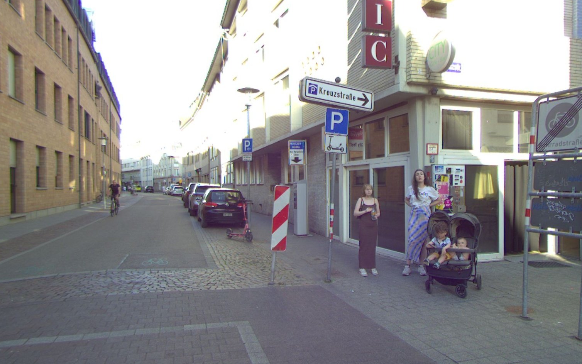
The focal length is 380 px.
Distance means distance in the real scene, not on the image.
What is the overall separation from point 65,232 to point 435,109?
11483 mm

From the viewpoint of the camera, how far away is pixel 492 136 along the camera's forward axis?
22.8m

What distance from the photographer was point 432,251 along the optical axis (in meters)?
5.53

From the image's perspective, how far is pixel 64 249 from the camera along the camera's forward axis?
8.57 metres

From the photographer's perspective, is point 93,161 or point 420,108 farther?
point 93,161

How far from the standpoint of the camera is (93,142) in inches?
1450

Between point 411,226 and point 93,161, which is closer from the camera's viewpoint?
point 411,226

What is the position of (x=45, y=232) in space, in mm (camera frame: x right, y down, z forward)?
(-8006, 1591, 12516)

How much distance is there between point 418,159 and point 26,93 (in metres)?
19.0

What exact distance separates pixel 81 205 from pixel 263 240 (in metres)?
24.6

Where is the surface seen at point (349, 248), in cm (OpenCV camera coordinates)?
(139, 151, 898)

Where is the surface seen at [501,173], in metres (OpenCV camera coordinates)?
(4.36, -0.18, 7.80)

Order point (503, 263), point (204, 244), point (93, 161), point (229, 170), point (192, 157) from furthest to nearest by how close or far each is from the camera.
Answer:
point (192, 157), point (93, 161), point (229, 170), point (204, 244), point (503, 263)

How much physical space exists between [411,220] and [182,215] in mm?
13127

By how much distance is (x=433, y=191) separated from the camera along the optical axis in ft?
21.9

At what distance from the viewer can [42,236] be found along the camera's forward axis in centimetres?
1163

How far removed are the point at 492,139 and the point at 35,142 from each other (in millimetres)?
25352

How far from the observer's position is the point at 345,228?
10014 mm

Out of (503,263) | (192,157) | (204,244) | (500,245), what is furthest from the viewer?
(192,157)

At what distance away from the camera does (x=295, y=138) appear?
11908 mm

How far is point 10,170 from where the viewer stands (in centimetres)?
1732

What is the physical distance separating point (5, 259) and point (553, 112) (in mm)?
9851
